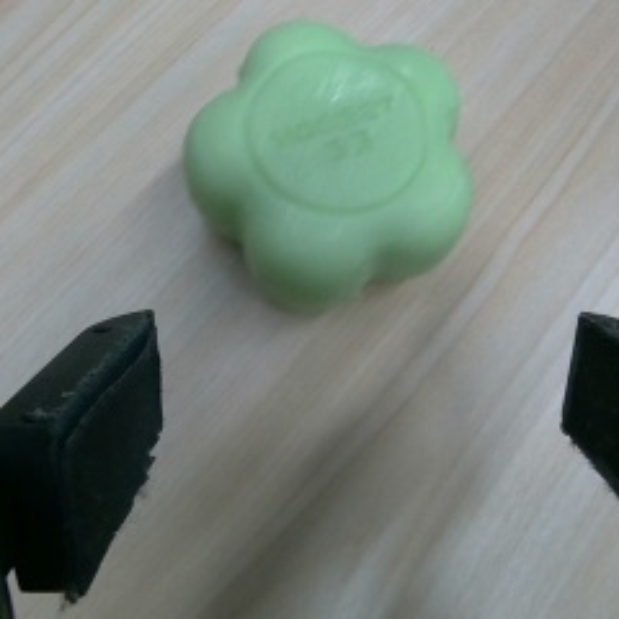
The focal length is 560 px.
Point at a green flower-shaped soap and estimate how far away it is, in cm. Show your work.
Position in the image: (328, 174)
Opposite edges: (199, 204), (458, 110)
Apparent span = sqrt((458 - 199)^2 + (204 - 110)^2) = 276 px
True span ≈ 6.1 cm
Distance = focal length * true span / apparent span = 560 * 6.1 / 276 = 12.4 cm
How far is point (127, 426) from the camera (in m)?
0.08
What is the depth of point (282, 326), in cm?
14.1
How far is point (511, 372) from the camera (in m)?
0.14
